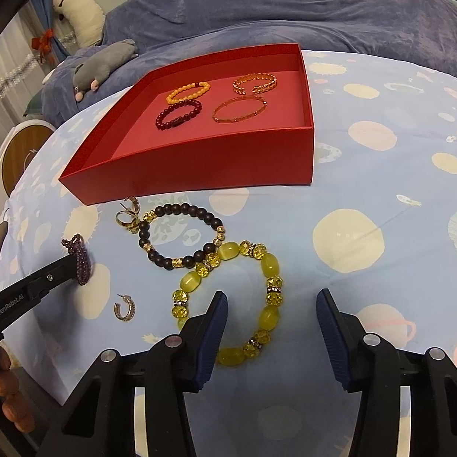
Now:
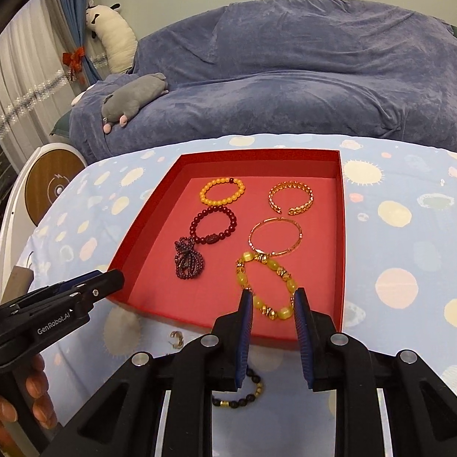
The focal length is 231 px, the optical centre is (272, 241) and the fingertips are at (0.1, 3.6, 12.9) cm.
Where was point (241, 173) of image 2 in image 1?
[207, 77]
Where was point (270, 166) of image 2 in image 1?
[234, 65]
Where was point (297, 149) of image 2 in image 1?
[259, 46]
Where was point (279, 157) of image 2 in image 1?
[242, 56]
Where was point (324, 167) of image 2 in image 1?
[286, 60]
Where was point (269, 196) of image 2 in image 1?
[233, 85]
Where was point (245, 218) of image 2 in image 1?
[210, 103]
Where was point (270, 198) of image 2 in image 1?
[234, 85]
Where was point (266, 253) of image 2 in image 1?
[231, 119]
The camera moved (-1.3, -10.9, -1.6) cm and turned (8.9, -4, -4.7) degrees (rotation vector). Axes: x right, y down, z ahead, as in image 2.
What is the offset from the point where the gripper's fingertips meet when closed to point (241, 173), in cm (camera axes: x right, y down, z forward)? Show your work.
Match in image 1: (207, 77)
Lens distortion: too large to triangulate
Estimated depth ~ 33.4 cm
Right of the camera ~ -4.6 cm
Down from the camera ~ -10.2 cm
From the fingertips = (right, down, depth) - fingertips = (-4.6, -10.2, 33.4) - (0.1, 3.6, 12.9) = (-4.7, -13.8, 20.5) cm
If I closed now, would that point be between the fingertips? no
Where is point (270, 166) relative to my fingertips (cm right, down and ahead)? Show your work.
Match in image 1: (234, 65)
Lens distortion: too large to triangulate
Estimated depth ~ 31.7 cm
Right of the camera ~ -0.2 cm
Down from the camera ~ -10.7 cm
From the fingertips = (right, down, depth) - fingertips = (-0.2, -10.7, 31.7) - (0.1, 3.6, 12.9) = (-0.3, -14.3, 18.8) cm
If I closed now, would that point be between the fingertips? no
